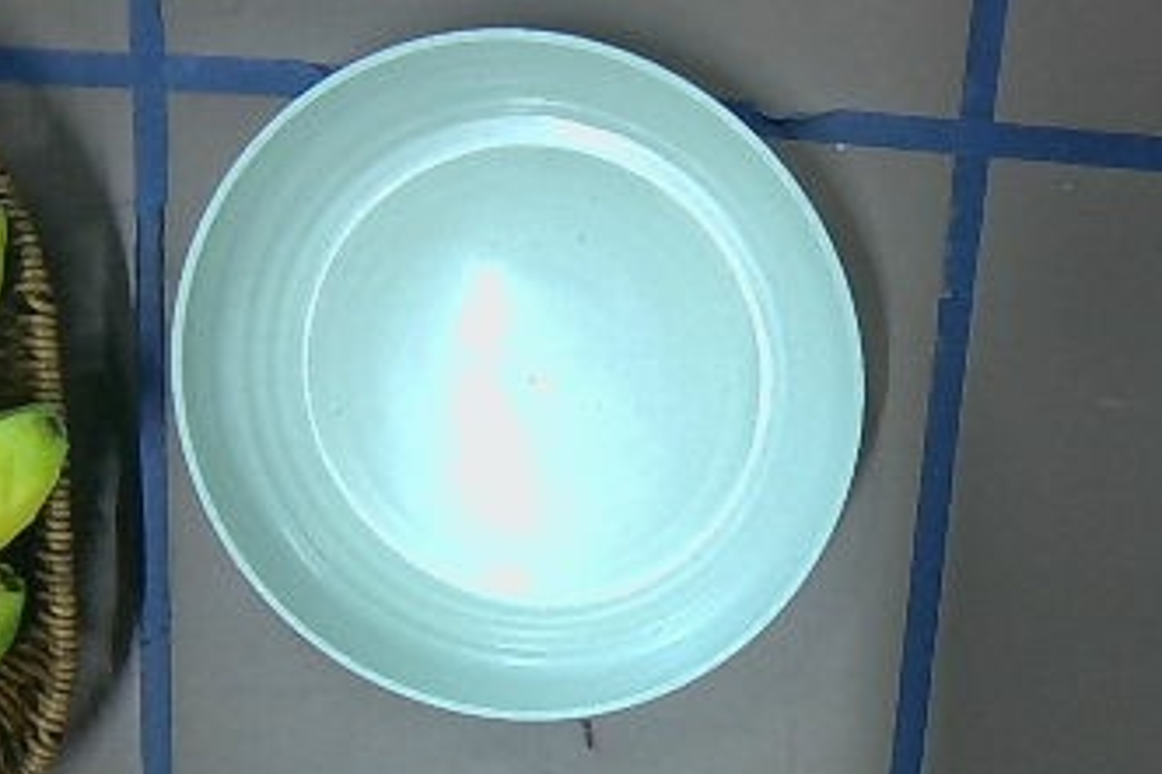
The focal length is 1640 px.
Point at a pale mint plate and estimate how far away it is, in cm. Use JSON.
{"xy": [512, 358], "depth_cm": 48.0}
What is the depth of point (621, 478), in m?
0.488
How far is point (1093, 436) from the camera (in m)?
0.491
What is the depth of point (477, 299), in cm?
47.6
